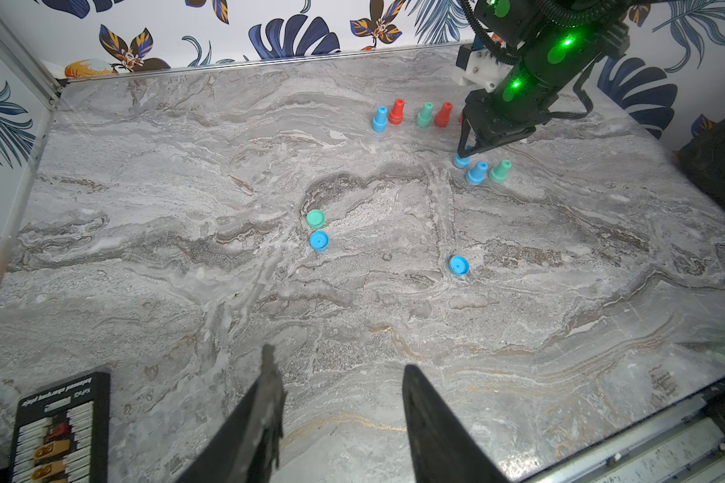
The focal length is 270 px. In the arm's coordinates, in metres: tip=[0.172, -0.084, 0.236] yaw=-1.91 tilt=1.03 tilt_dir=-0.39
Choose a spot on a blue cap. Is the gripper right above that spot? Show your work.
Blue cap: at (318, 241)
Going straight down, the gripper lands at: (322, 399)
Gap right in the image ≈ -0.013 m
Gap up in the image ≈ 0.177 m
Image right, in the arm's axes = (cos(yaw), sin(yaw)) = (cos(-1.91), sin(-1.91)) = (-0.333, -0.943)
Image up, in the arm's axes = (-sin(yaw), cos(yaw)) = (0.943, -0.333)
Move = gap right * image right + gap up * image up = -0.013 * (-0.333, -0.943) + 0.177 * (0.943, -0.333) = (0.171, -0.047) m
New position = tip + move = (0.172, -0.084) + (0.171, -0.047) = (0.343, -0.131) m
Length of the move = sqrt(0.171^2 + (-0.047)^2) = 0.177 m
Lined up (within 0.02 m)? 0.177 >= 0.02, so no
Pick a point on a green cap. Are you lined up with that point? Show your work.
Green cap: at (314, 218)
Going straight down, the gripper lands at: (322, 399)
Gap right in the image ≈ -0.020 m
Gap up in the image ≈ 0.213 m
Image right, in the arm's axes = (cos(yaw), sin(yaw)) = (cos(-1.91), sin(-1.91)) = (-0.333, -0.943)
Image up, in the arm's axes = (-sin(yaw), cos(yaw)) = (0.943, -0.333)
Move = gap right * image right + gap up * image up = -0.020 * (-0.333, -0.943) + 0.213 * (0.943, -0.333) = (0.208, -0.052) m
New position = tip + move = (0.172, -0.084) + (0.208, -0.052) = (0.380, -0.136) m
Length of the move = sqrt(0.208^2 + (-0.052)^2) = 0.214 m
Lined up (within 0.02 m)? 0.214 >= 0.02, so no
